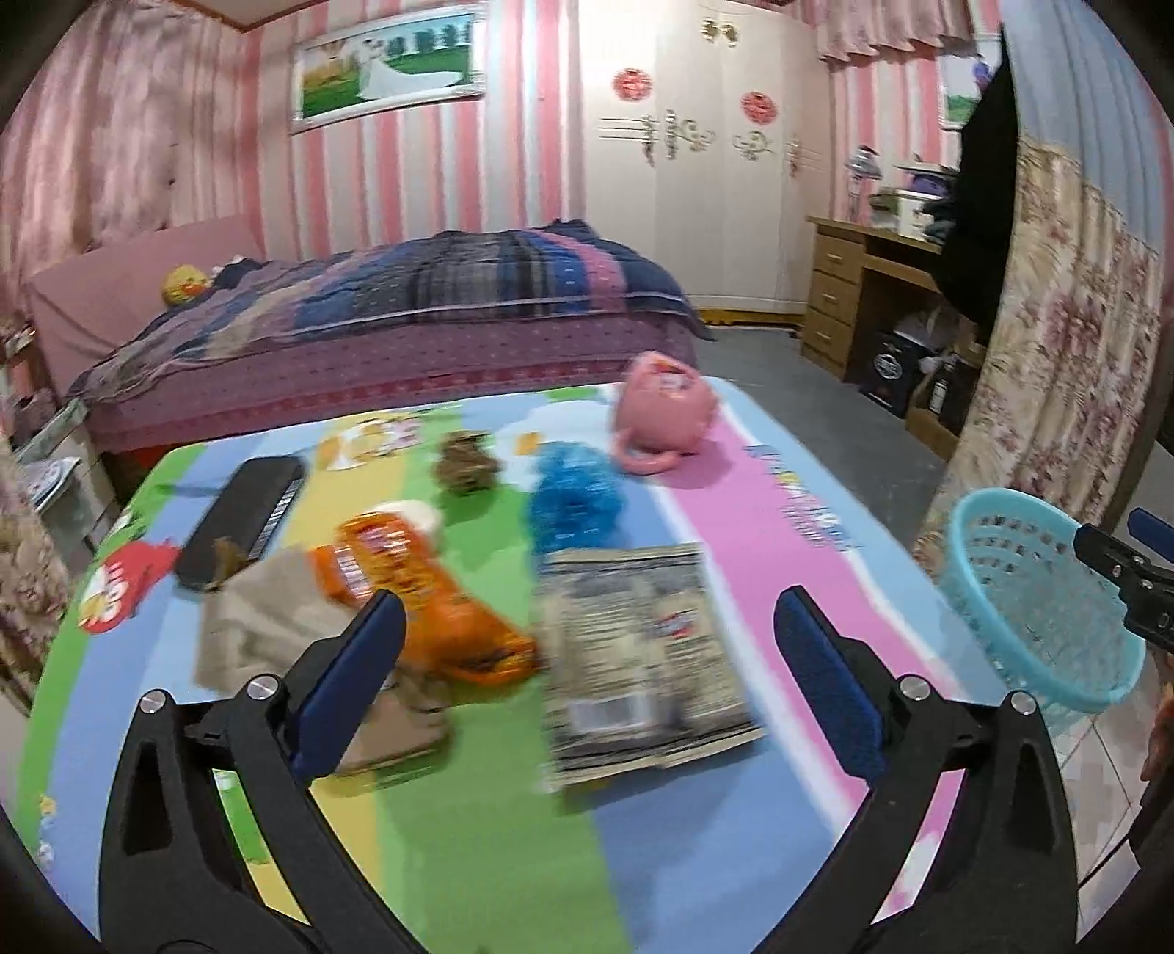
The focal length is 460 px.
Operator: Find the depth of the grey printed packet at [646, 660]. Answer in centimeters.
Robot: Looks like 20.4 centimeters.
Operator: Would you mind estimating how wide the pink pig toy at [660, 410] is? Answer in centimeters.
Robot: Around 8.0 centimeters, I'd say.
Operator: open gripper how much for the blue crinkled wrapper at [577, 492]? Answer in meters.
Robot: Approximately 0.063 meters.
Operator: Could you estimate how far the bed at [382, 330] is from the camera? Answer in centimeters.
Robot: Approximately 98.2 centimeters.
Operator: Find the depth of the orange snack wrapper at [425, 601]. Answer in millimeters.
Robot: Estimated at 224 millimeters.
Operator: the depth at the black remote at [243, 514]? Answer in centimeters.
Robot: 28.8 centimeters.
